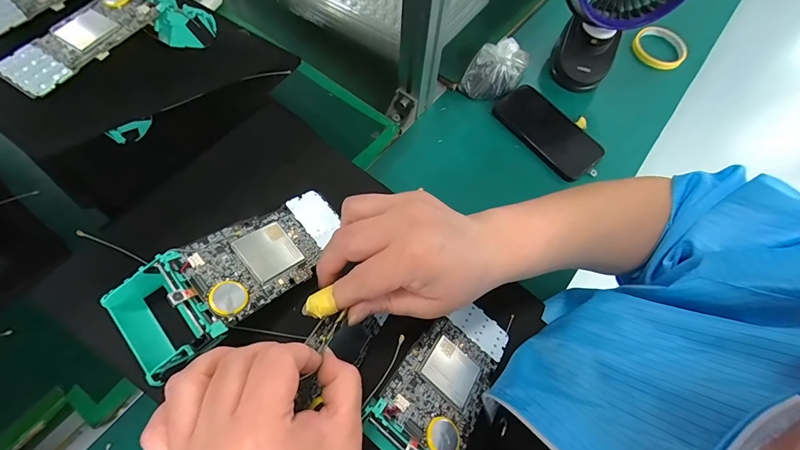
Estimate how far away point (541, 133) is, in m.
0.518
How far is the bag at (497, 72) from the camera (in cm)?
52.7
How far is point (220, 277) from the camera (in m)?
0.263
